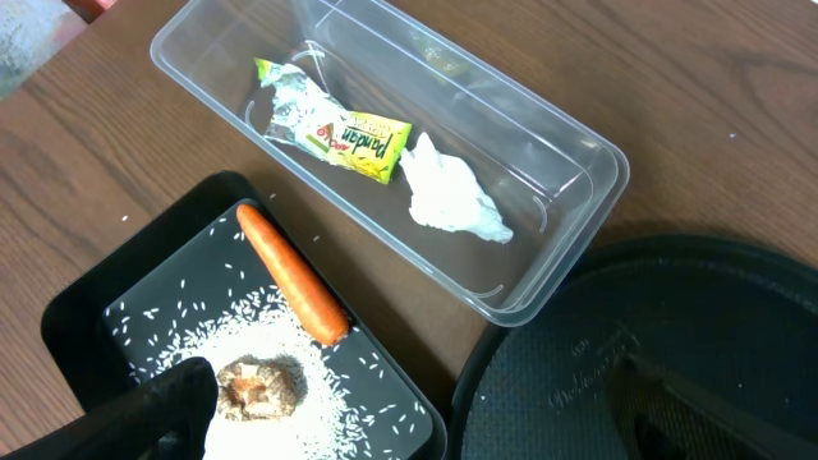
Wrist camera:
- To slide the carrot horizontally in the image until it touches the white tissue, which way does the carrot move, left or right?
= right
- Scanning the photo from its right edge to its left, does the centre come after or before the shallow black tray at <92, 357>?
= before
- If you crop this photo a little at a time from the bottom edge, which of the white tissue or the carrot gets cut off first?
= the carrot
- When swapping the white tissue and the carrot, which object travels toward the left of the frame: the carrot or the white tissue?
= the white tissue
